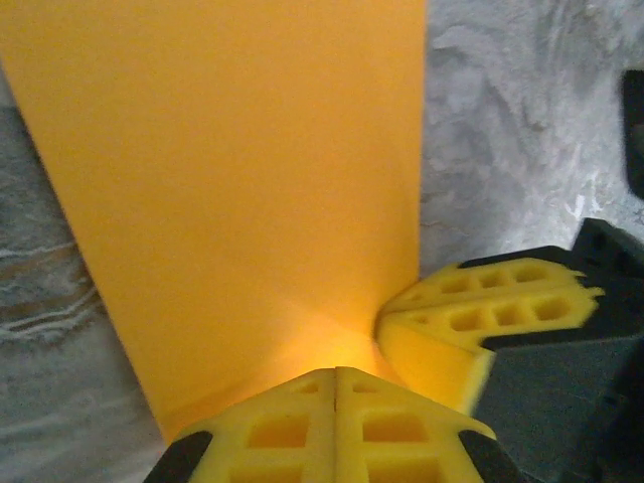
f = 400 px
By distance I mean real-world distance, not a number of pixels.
Input: How far is the spot at pixel (x=374, y=268) located from the spot at pixel (x=261, y=322)? No need to be exact. Reply in plain English.
Output: The estimated distance from the spot at pixel (x=261, y=322) to the spot at pixel (x=374, y=268) is 0.04 meters.
Input: How far is the spot at pixel (x=542, y=352) located from the spot at pixel (x=589, y=272)? No need to be exact. Reply in plain English.
Output: The estimated distance from the spot at pixel (x=589, y=272) to the spot at pixel (x=542, y=352) is 0.04 meters.
Input: How far is the spot at pixel (x=152, y=331) located from the spot at pixel (x=491, y=198)? No need to be exact. Reply in plain English.
Output: The estimated distance from the spot at pixel (x=491, y=198) to the spot at pixel (x=152, y=331) is 0.15 meters.
Input: Give me the depth of the spot at pixel (x=491, y=198). No need to be exact. Reply in plain English.
Output: From the viewpoint of this photo, the spot at pixel (x=491, y=198) is 0.18 meters away.
Input: From the camera, how far is the spot at pixel (x=374, y=268)? No need to be exact. Reply in plain English.
Output: From the lens, the spot at pixel (x=374, y=268) is about 0.13 meters away.
Input: Estimate the camera's range to the spot at pixel (x=152, y=331). No need to be exact. Reply in plain English.
Output: The depth of the spot at pixel (x=152, y=331) is 0.08 meters.
Input: For this image, determine the depth of the spot at pixel (x=542, y=352). No need to be exact. Reply in plain English.
Output: Along the camera's viewing axis, the spot at pixel (x=542, y=352) is 0.10 meters out.
